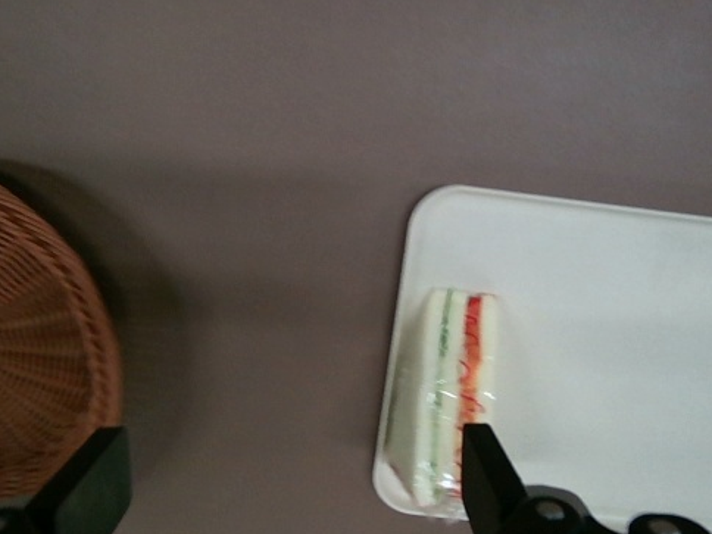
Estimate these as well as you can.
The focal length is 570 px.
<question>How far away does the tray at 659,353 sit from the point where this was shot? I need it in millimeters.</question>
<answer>Around 423mm</answer>
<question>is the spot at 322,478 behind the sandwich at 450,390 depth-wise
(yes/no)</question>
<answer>Yes</answer>
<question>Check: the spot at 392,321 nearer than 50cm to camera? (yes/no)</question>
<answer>Yes</answer>
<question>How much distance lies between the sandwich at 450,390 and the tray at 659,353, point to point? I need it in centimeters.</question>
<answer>Around 17.4cm</answer>
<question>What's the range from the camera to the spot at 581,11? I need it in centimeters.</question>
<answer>Around 36.5cm</answer>
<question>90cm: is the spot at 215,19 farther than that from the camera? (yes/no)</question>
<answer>No</answer>
